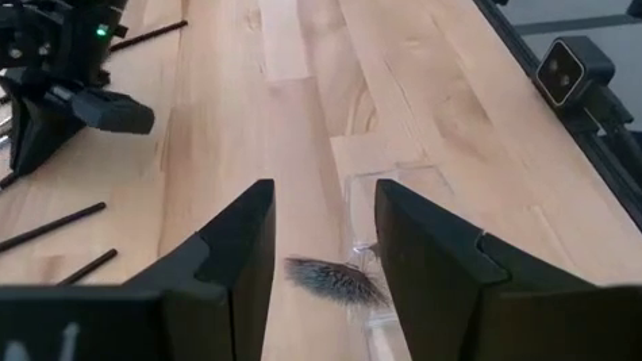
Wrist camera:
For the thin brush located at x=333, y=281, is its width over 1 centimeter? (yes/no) Yes
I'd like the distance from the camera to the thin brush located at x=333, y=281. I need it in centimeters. Approximately 29.2 centimeters
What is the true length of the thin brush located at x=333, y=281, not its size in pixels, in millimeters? Approximately 61 millimeters
